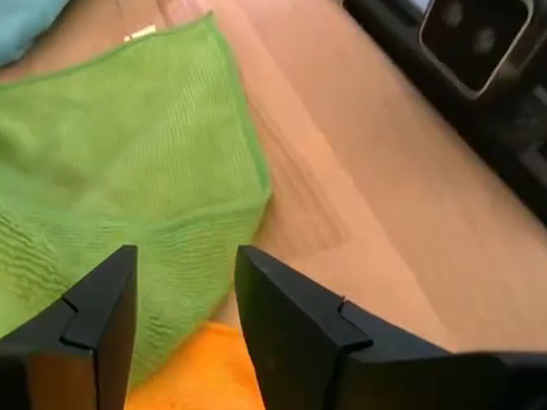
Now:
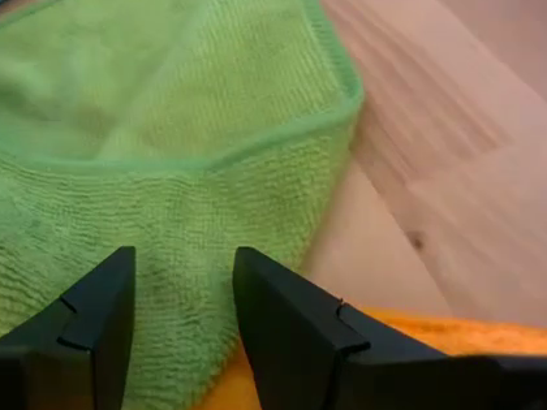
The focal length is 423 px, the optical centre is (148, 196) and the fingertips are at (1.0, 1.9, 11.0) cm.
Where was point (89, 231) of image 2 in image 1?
[70, 260]
